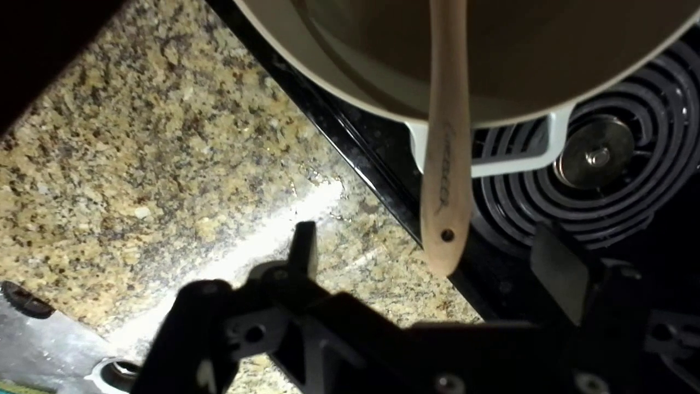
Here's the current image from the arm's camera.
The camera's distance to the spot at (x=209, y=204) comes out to 411 millimeters.
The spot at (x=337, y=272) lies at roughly 459 millimeters from the camera.
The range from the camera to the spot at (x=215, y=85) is 354 millimeters.
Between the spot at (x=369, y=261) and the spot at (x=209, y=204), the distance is 183 millimeters.
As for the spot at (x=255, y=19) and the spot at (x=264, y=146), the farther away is the spot at (x=264, y=146).
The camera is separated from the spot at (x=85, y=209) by 409 millimeters.
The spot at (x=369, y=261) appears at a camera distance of 453 millimeters.
